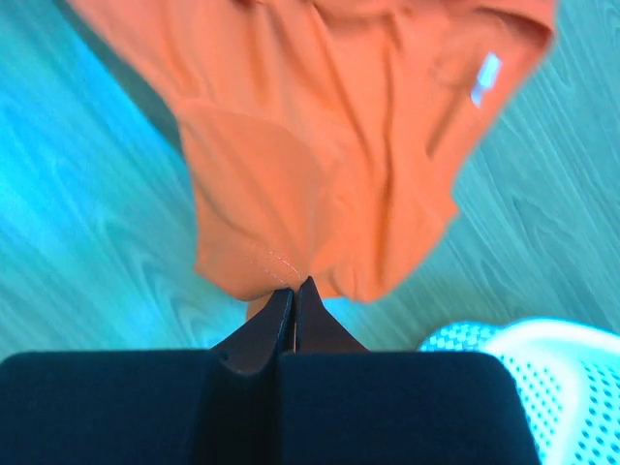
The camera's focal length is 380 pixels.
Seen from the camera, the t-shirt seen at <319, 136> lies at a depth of 0.269 metres.
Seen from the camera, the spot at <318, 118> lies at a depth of 0.270 metres.
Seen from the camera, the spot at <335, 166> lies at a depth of 0.273 metres.
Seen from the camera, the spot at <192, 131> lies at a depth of 0.219 metres.
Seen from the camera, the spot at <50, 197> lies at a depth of 0.241 metres.
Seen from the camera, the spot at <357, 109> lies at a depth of 0.275 metres.
